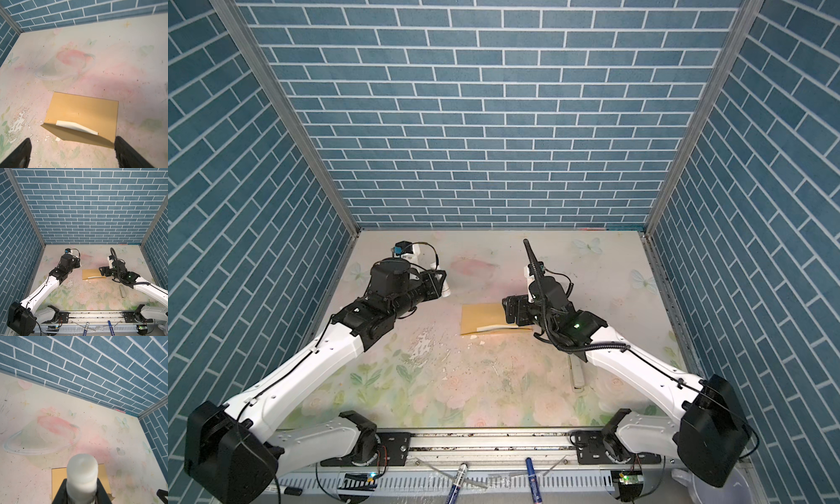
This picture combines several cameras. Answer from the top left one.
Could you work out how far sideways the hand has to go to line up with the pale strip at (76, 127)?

0.018 meters to the right

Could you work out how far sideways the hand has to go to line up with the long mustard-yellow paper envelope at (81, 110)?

0.035 meters to the right

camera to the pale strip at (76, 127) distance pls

0.280 meters

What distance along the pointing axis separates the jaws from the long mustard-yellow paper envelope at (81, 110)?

0.172 meters

